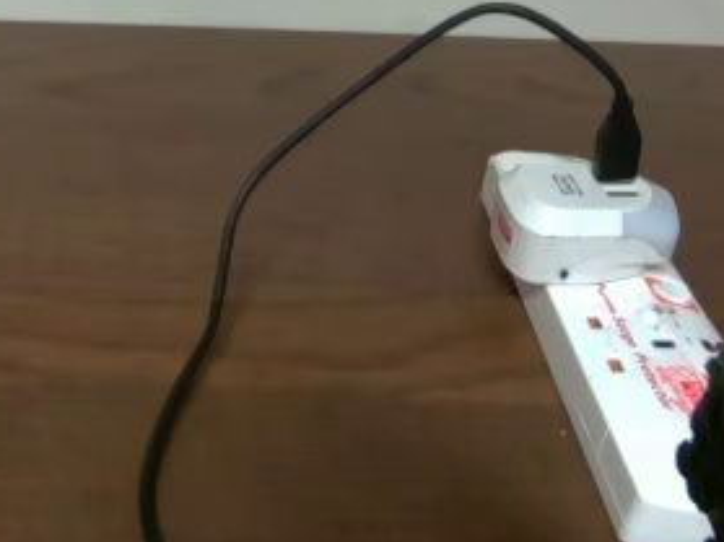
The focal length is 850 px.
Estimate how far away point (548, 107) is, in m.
0.503
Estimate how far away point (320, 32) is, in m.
0.581
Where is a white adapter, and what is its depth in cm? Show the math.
Location: (582, 229)
Opposite edges: (552, 374), (701, 311)
Span in the image = sqrt((701 - 552)**2 + (374 - 311)**2) = 162 px
Actual span ~ 6.0 cm
Distance from the camera = focal length * actual span / span in the image = 850 * 6.0 / 162 = 31.5 cm
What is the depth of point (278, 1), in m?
0.600
